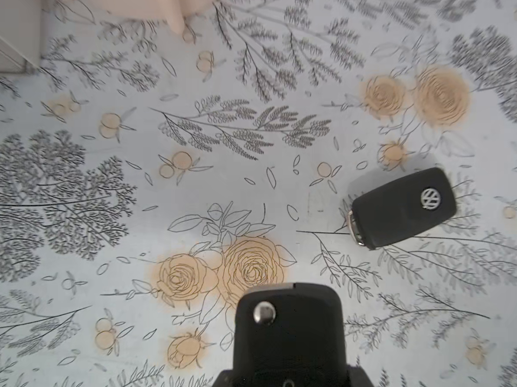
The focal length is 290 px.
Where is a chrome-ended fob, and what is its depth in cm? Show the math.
Position in the image: (410, 205)
Opposite edges: (390, 182), (411, 236)
Apparent size = sqrt((411 - 390)^2 + (236 - 182)^2) = 58 px
Actual size: about 3.3 cm
Distance = focal length * actual size / apparent size = 290 * 3.3 / 58 = 16.5 cm
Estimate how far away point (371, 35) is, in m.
0.203
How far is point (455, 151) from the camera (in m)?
0.202
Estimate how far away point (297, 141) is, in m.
0.191
